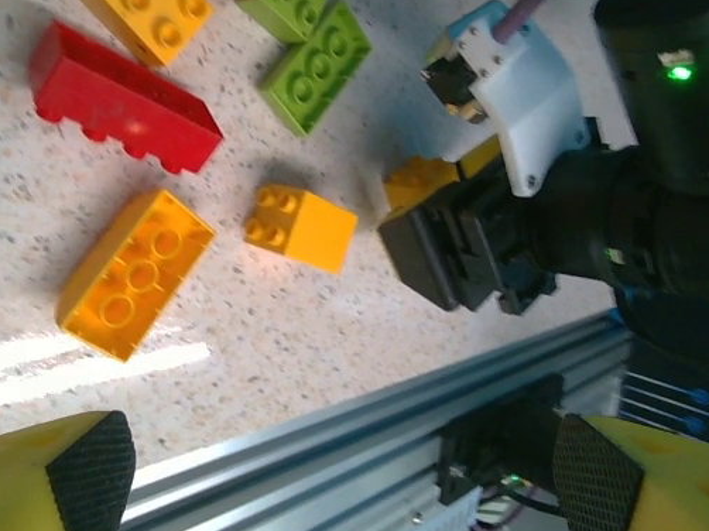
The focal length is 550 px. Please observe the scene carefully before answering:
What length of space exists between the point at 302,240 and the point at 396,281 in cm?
11.9

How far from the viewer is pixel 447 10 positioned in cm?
33.8

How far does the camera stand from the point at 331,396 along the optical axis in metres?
0.338

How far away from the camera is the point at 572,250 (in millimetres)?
230

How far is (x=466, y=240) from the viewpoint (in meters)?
0.245

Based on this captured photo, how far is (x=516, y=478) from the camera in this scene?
1.739ft

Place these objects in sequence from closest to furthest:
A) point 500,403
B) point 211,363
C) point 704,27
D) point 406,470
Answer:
point 704,27, point 211,363, point 406,470, point 500,403

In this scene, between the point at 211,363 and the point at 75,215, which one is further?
the point at 211,363

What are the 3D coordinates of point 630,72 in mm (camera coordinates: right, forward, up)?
(78, 154, 54)

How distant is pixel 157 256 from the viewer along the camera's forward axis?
21.5cm

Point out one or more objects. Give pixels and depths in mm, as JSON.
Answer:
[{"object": "aluminium rail", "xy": [379, 438], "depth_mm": 385}]

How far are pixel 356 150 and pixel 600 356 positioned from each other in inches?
19.38

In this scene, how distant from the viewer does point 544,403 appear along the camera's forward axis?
55.0 centimetres

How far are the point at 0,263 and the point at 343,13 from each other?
0.623 ft

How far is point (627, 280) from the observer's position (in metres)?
0.218

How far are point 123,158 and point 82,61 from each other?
5.3cm

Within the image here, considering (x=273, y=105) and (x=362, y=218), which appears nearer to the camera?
(x=273, y=105)

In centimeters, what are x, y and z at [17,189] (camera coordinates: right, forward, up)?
(-12.2, 19.2, 2.7)
